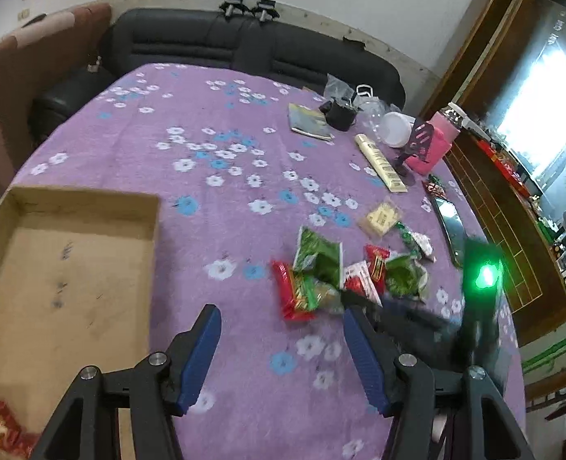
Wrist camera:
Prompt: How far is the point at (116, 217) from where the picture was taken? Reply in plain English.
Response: The point at (116, 217) sits 21.0 cm from the camera.

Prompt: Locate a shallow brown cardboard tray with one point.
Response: (81, 207)

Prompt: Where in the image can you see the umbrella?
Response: I can't find the umbrella in this picture.

